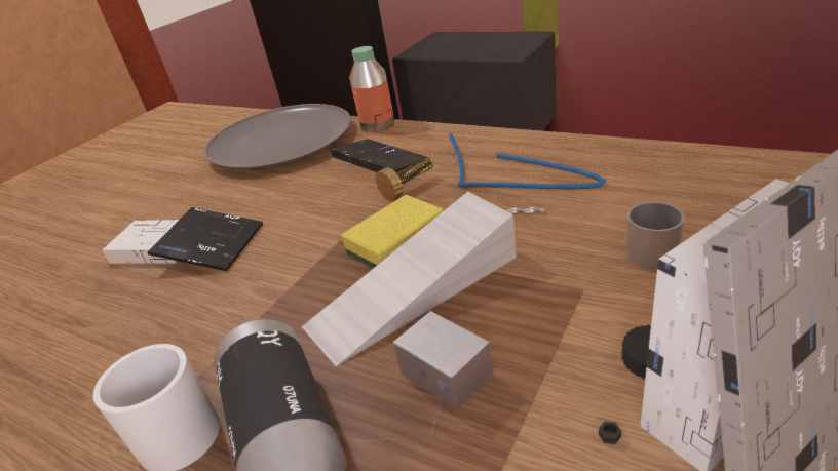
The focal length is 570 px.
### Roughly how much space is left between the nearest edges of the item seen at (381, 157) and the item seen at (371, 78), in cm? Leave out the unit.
2.0

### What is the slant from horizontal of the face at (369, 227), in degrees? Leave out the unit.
0

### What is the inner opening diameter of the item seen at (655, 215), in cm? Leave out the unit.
4.4

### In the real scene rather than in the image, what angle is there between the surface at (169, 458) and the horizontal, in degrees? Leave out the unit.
89

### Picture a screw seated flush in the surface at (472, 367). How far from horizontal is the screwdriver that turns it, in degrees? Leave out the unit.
0

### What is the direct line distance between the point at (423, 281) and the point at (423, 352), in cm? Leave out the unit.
9.7

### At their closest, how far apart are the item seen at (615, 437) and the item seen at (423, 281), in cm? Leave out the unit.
18.3

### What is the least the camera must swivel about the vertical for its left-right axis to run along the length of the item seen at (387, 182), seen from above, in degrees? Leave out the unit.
41

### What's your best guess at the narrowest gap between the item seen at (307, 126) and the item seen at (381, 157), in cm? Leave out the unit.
0.9

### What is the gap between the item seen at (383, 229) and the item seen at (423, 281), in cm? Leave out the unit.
1.1

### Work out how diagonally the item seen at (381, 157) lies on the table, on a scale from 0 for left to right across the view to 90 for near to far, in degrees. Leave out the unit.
45

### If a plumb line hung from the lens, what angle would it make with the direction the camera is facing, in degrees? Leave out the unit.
57

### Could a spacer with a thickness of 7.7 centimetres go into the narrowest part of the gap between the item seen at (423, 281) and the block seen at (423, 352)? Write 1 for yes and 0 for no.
0

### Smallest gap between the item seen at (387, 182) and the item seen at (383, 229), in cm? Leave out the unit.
2.7

